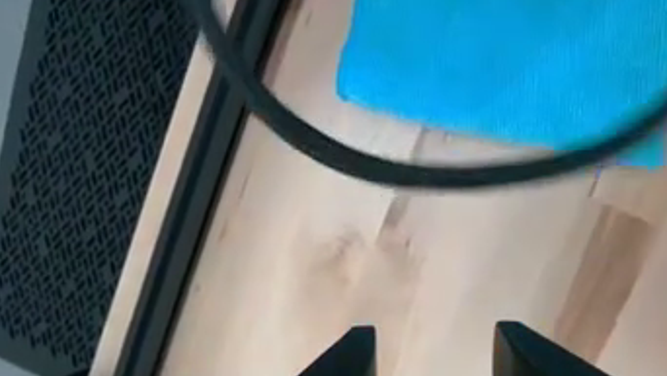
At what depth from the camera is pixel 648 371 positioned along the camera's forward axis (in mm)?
303

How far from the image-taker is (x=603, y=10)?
0.292m

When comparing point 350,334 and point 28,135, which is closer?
point 350,334

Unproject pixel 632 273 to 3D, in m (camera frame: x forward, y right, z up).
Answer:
(0.305, 0.150, -0.043)

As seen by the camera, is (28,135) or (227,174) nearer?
(227,174)

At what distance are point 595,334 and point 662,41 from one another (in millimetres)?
145

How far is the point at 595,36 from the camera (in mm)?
292

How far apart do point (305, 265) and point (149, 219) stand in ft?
0.322

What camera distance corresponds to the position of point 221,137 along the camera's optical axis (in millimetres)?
362

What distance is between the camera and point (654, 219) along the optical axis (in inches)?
11.87

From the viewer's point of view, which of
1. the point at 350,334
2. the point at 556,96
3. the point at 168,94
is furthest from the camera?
the point at 168,94

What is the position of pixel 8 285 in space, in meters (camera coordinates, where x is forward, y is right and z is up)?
(0.766, -0.386, -0.118)

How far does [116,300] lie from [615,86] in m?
0.308

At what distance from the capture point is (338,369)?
8.4 cm

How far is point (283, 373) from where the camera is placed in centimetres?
36.6

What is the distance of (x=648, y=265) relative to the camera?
30.3 cm

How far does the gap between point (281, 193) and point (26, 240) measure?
20.31 inches

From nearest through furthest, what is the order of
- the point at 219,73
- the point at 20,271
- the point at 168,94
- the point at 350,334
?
the point at 350,334 → the point at 219,73 → the point at 168,94 → the point at 20,271

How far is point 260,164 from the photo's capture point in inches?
14.42

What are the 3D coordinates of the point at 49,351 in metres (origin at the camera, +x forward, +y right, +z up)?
(0.752, -0.335, -0.195)

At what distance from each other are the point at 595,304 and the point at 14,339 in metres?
0.700

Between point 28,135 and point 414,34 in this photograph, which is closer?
point 414,34

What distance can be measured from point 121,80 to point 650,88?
1.862 feet
